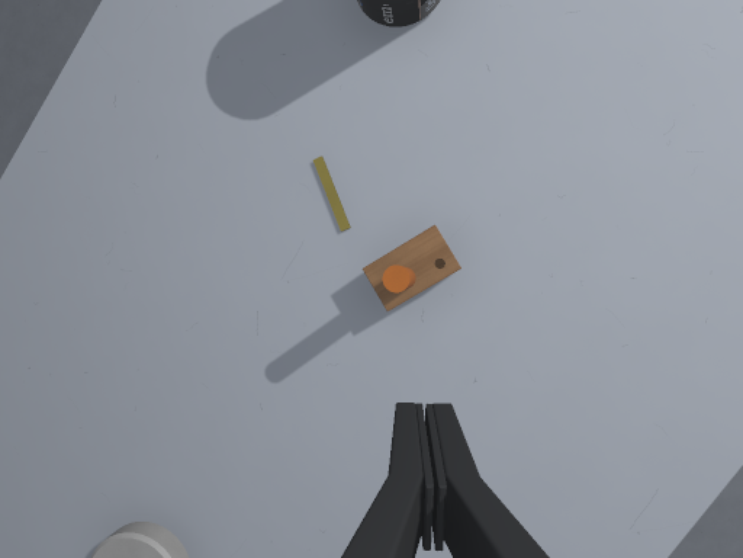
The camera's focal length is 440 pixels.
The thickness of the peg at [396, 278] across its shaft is 16 mm.
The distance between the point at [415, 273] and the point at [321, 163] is 123 mm.
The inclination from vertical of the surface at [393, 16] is 0 deg.
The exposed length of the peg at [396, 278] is 67 mm.
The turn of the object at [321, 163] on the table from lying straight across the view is 68 deg.
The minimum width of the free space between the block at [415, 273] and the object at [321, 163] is 36 mm.
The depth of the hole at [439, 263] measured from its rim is 8 mm.
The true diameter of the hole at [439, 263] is 8 mm.
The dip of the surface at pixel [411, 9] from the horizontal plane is 90 deg.
